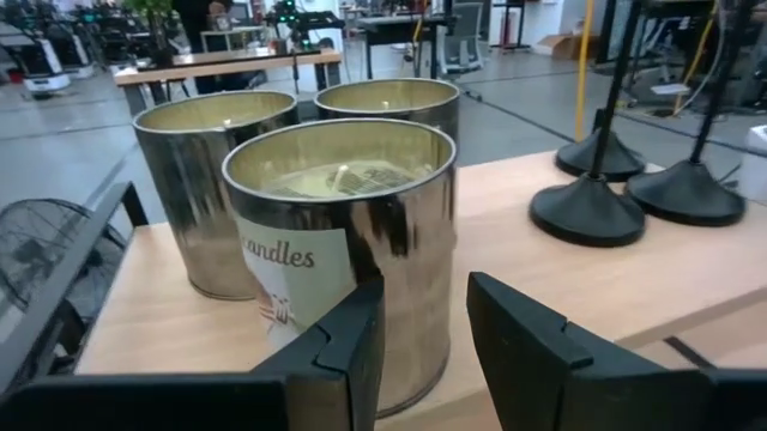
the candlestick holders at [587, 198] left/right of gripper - right
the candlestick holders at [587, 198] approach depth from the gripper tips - 0.14 m
